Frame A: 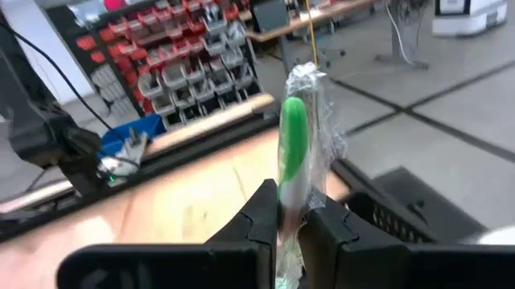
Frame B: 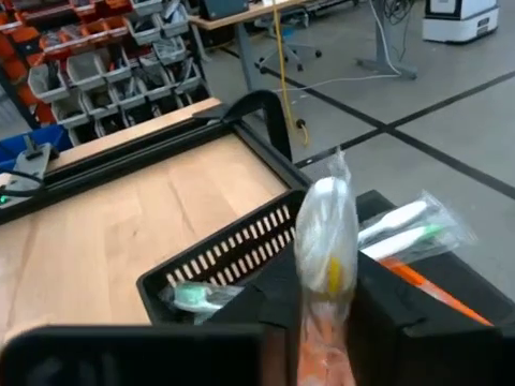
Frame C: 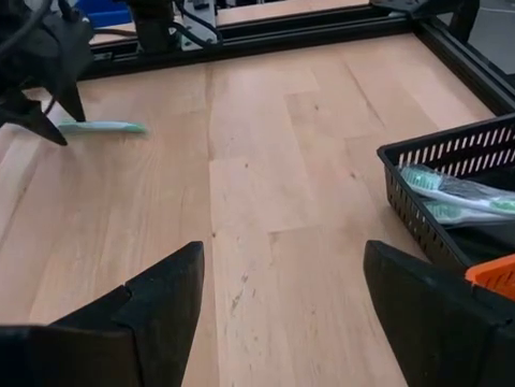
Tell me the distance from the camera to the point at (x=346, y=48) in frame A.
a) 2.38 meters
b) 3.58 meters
b) 3.58 meters
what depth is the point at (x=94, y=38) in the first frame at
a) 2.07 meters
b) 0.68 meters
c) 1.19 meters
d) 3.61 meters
a) 2.07 meters
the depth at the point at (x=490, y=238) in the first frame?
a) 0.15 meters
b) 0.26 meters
a) 0.15 meters
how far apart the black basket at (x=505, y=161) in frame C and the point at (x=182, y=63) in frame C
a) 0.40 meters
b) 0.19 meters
a) 0.40 meters
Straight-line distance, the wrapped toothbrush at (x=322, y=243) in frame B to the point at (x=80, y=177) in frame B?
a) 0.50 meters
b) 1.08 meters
a) 0.50 meters
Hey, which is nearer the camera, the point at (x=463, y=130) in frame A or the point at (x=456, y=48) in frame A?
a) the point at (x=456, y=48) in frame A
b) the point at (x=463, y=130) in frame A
b) the point at (x=463, y=130) in frame A
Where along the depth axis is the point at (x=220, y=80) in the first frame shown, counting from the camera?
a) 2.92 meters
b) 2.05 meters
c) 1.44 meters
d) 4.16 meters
b) 2.05 meters
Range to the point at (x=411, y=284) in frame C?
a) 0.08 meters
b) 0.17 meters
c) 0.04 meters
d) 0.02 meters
a) 0.08 meters
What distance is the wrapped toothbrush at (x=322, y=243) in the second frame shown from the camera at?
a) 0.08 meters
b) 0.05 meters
a) 0.08 meters
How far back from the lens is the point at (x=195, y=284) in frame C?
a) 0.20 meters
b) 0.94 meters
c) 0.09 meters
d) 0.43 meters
c) 0.09 meters
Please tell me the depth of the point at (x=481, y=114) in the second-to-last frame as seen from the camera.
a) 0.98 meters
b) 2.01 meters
b) 2.01 meters
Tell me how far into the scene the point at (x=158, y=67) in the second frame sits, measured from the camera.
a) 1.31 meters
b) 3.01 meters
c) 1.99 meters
c) 1.99 meters
